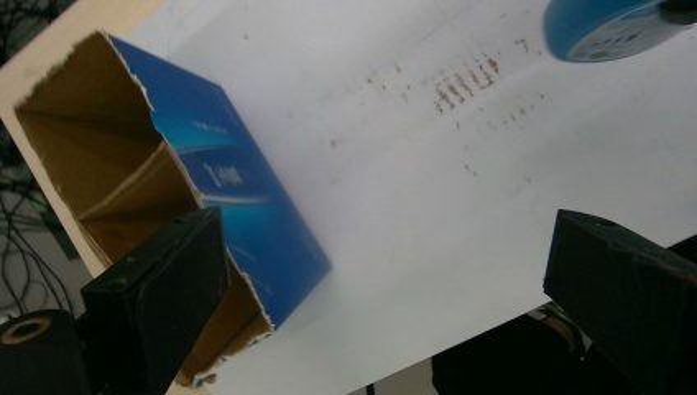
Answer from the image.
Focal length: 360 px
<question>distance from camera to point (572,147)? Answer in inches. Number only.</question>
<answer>13.8</answer>
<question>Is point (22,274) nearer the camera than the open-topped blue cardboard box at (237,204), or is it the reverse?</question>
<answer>open-topped blue cardboard box at (237,204)</answer>
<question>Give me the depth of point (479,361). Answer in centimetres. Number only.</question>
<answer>46.5</answer>
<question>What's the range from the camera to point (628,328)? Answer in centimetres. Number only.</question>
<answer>7.1</answer>
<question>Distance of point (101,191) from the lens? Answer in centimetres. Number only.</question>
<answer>30.1</answer>
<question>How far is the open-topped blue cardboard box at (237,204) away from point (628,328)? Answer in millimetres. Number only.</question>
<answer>264</answer>
